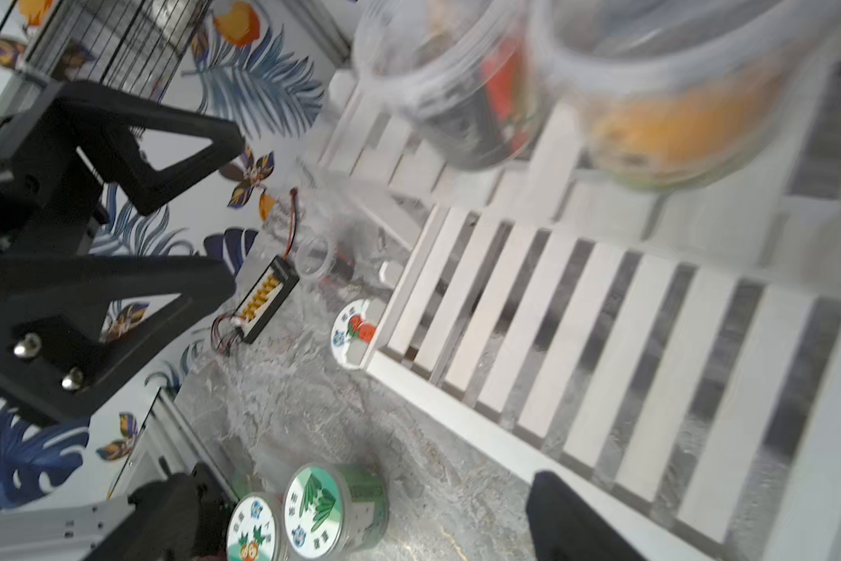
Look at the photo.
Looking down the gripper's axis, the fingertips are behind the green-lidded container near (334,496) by 20 centimeters.
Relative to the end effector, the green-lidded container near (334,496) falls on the left.
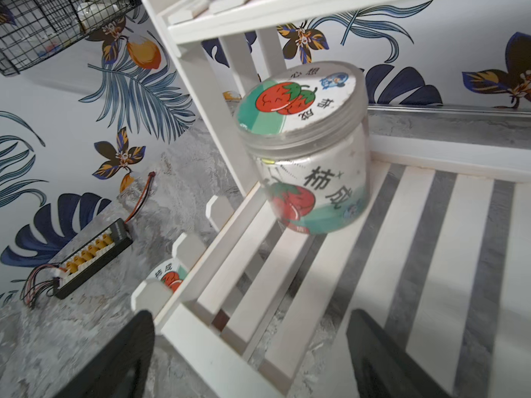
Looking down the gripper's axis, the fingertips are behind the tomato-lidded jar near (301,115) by 8 centimeters.
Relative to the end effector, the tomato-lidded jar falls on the right.
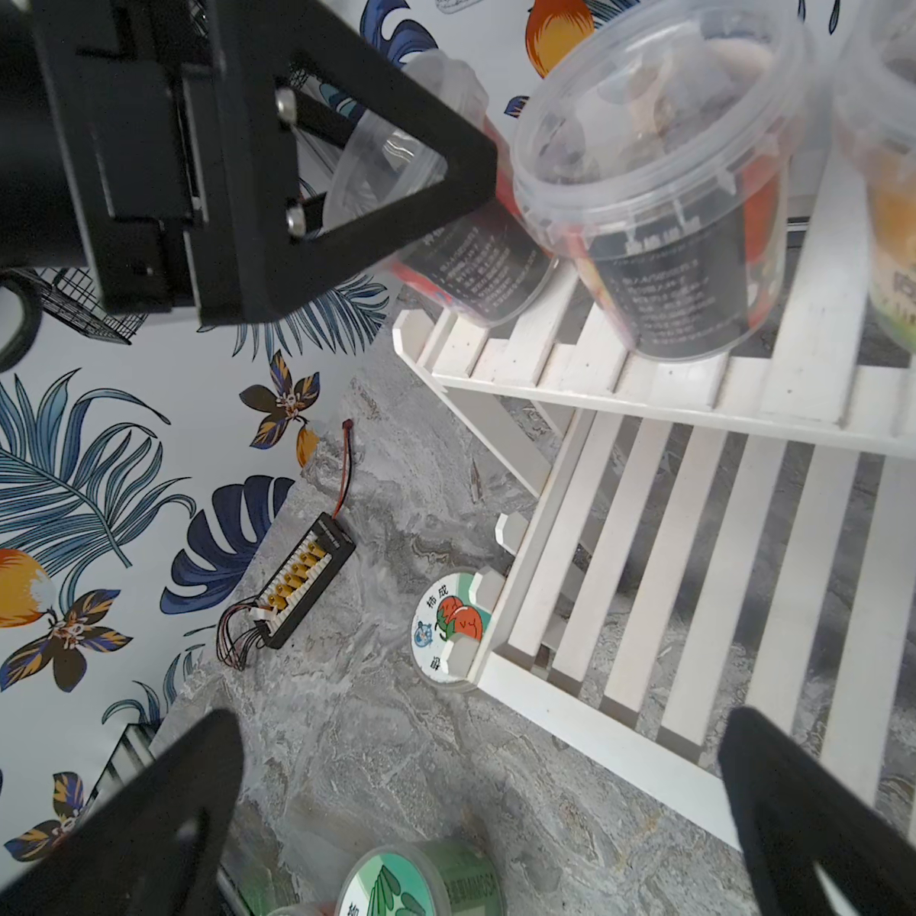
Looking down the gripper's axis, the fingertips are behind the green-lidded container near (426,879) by 11 centimeters.
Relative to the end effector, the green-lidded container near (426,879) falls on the left.
